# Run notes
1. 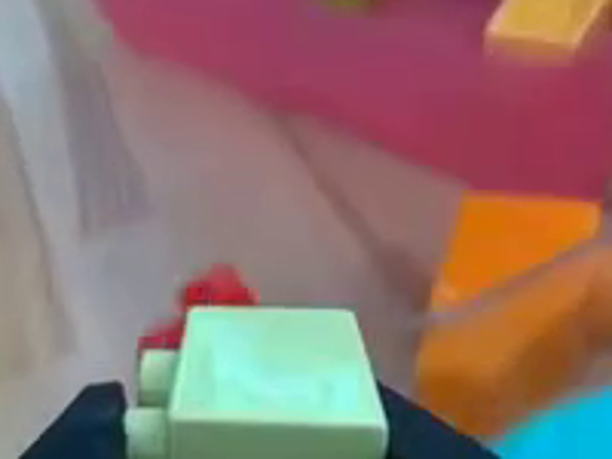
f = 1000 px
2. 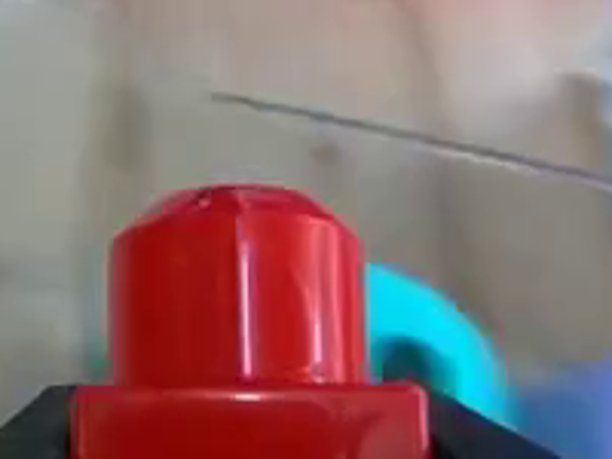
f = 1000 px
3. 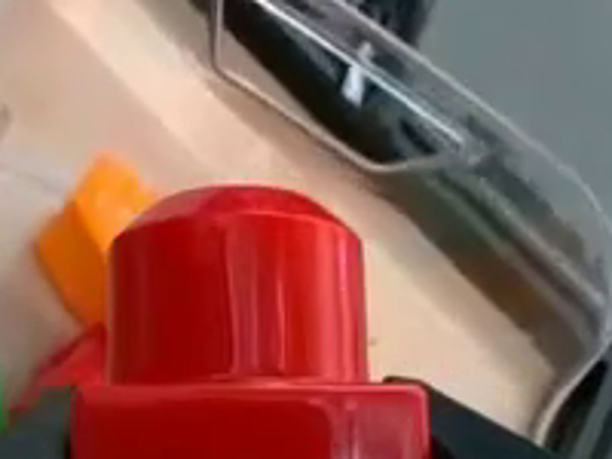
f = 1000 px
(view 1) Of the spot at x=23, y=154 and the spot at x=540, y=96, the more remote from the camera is the spot at x=23, y=154.
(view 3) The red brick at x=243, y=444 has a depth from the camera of 88 mm.
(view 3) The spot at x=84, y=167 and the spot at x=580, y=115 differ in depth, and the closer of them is the spot at x=84, y=167.
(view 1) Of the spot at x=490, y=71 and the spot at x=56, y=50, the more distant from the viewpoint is the spot at x=56, y=50.
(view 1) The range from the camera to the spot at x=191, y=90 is 415 mm.
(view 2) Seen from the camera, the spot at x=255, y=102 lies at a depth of 331 mm.
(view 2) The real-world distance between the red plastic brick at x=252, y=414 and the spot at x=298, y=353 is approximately 9 mm.
